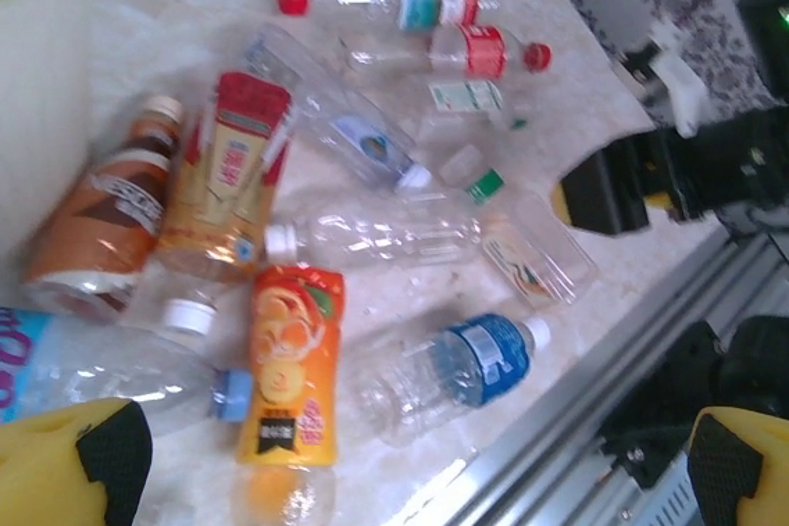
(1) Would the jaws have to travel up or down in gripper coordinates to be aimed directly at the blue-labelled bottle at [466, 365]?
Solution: down
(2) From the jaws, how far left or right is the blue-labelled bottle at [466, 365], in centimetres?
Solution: 3.5 to the right
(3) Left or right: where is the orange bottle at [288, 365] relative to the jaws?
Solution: left
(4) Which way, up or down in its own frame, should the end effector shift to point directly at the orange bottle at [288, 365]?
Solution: down
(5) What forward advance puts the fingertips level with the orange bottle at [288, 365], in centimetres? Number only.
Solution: 19.6
